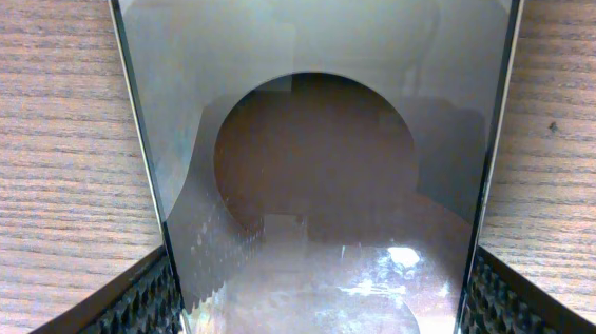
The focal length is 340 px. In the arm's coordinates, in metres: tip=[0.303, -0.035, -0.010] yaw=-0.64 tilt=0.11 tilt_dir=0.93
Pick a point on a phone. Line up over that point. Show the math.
Phone: at (318, 63)
Going straight down, the gripper lands at: (324, 263)
Offset right in the image ≈ -0.001 m
Offset up in the image ≈ 0.055 m
Image right, in the arm's axes = (cos(yaw), sin(yaw)) = (cos(-0.64), sin(-0.64)) = (0.802, -0.597)
Image up, in the arm's axes = (-sin(yaw), cos(yaw)) = (0.597, 0.802)
Move = offset right × image right + offset up × image up = -0.001 × (0.802, -0.597) + 0.055 × (0.597, 0.802) = (0.032, 0.045) m
Goal = tip + move = (0.303, -0.035) + (0.032, 0.045) = (0.335, 0.010) m
Distance to move = √(0.032² + 0.045²) = 0.055 m
Lined up before the move (within 0.02 m)? 0.055 ≥ 0.02, so no
